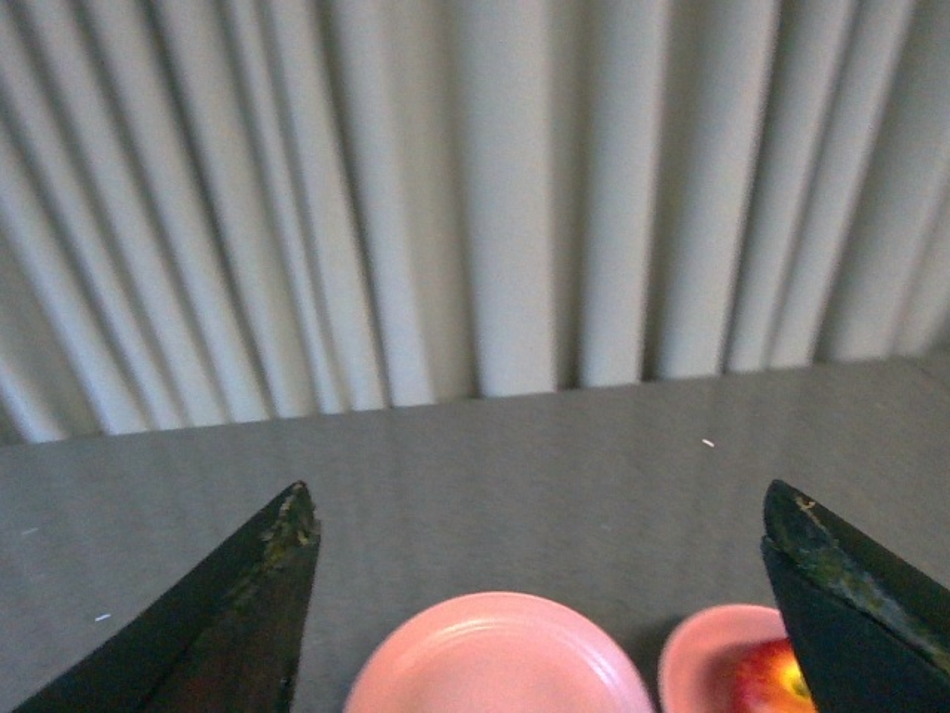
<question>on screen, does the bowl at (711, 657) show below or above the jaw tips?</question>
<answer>Below</answer>
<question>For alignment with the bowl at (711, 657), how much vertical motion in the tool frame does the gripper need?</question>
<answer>298 millimeters down</answer>
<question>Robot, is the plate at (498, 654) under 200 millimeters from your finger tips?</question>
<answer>No</answer>
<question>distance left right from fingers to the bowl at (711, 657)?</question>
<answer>151 millimeters right</answer>
